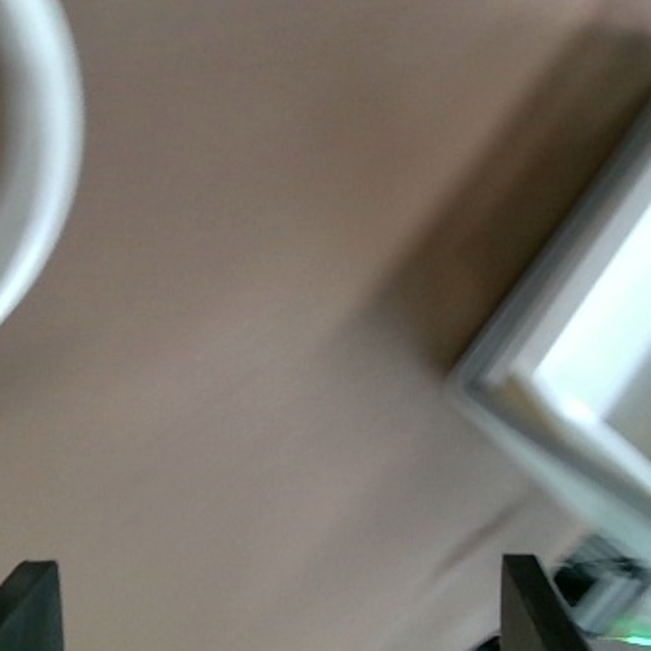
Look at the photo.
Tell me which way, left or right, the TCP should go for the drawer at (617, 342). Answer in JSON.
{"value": "right"}
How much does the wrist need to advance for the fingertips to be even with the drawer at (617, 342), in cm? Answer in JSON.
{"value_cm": 25.7}
